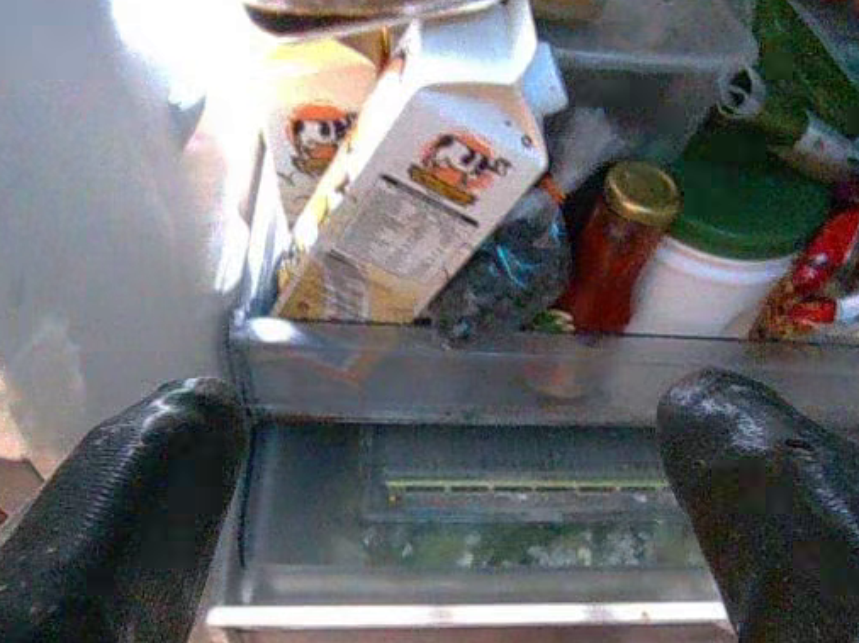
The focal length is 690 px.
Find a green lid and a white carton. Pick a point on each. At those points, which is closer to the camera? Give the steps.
Green lid: pixel (746, 209), depth ≈ 35.1 cm
White carton: pixel (443, 148), depth ≈ 28.5 cm
Depths: 28.5 < 35.1
Closer to the camera: white carton
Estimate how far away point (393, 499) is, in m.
0.447
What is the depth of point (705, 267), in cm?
36.1
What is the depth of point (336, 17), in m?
0.278
